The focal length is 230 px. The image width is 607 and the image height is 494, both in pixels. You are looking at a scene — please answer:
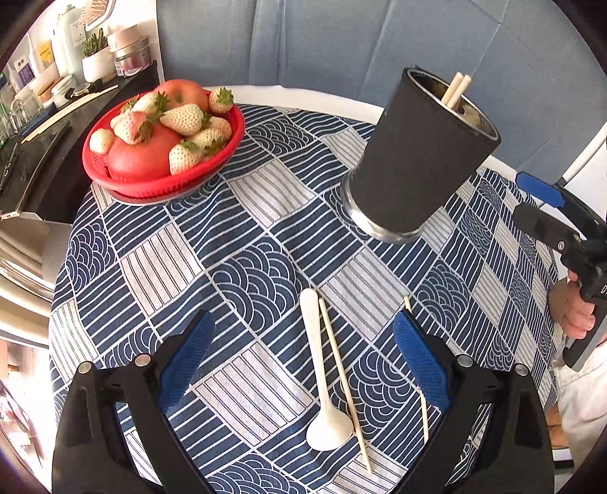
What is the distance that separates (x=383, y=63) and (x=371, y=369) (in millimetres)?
449

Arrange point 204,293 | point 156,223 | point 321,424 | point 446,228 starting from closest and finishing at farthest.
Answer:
point 321,424, point 204,293, point 156,223, point 446,228

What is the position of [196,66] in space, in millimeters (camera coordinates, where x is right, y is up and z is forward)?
(-194, 331, 299)

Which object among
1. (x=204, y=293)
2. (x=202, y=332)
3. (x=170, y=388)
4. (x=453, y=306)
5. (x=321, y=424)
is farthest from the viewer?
(x=453, y=306)

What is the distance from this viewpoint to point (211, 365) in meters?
0.17

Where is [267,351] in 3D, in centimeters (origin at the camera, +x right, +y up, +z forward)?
(-3.0, -8.8, 18.2)

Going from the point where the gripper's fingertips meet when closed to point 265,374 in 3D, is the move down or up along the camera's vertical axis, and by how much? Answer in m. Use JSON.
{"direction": "down", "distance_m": 0.071}

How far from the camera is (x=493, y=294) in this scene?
9.92 inches

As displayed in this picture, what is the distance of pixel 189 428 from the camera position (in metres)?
0.14

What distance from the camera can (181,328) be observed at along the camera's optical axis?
174mm

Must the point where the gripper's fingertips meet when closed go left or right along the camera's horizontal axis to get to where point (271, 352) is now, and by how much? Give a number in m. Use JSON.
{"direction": "left", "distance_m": 0.026}

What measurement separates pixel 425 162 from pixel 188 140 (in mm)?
206

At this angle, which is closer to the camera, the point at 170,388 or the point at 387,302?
the point at 170,388

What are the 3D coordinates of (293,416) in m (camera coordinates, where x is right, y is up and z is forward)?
(-0.008, -0.142, 0.159)

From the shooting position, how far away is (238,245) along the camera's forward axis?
0.715 ft

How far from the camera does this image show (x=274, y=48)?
28.4cm

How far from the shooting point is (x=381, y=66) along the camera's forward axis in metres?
0.30

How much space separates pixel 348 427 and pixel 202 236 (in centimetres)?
22.1

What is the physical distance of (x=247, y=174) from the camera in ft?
0.85

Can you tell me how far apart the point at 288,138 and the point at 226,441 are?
356mm

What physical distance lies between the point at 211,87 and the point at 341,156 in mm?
293

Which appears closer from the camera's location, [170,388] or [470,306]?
[170,388]

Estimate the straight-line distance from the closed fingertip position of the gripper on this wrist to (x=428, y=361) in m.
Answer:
0.08

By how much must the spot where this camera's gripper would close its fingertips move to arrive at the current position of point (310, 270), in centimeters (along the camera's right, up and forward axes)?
(0.8, 1.3, 9.1)

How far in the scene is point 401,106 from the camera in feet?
0.48

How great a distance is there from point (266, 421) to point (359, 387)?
8.8cm

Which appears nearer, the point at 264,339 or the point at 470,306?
the point at 264,339
